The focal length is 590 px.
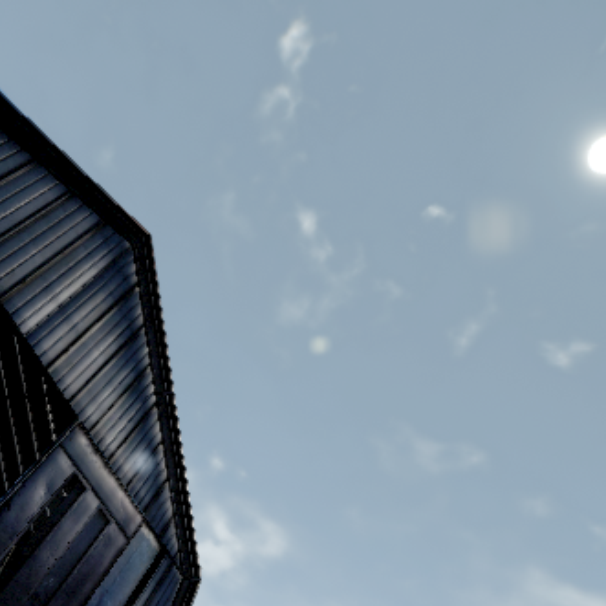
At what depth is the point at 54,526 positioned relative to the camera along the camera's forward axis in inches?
621

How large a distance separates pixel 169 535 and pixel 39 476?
21.1ft

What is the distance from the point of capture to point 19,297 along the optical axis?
16.1m

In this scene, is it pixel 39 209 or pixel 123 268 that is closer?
pixel 39 209

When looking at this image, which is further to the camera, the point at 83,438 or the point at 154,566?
the point at 154,566

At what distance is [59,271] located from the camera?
17.5 m

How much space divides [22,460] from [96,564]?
10.8 meters

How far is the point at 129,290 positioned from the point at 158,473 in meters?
6.62

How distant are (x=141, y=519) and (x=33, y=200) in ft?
35.5

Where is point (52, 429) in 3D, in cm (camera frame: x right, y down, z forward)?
(-1125, 555, 2406)

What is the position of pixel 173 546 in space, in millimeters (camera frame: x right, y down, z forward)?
(-5047, 9100, 20296)

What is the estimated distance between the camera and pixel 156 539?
19.6 m

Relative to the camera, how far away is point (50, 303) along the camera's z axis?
17027 millimetres

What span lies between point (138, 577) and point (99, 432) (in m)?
5.37

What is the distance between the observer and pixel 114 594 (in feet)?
57.5

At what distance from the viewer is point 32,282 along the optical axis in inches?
652

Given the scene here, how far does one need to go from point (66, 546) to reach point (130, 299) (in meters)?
8.45

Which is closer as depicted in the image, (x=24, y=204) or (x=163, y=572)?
(x=24, y=204)

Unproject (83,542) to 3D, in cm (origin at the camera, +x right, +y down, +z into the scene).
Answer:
(-704, 750, 1674)

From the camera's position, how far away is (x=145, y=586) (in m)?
18.6

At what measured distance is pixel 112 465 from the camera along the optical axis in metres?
18.3
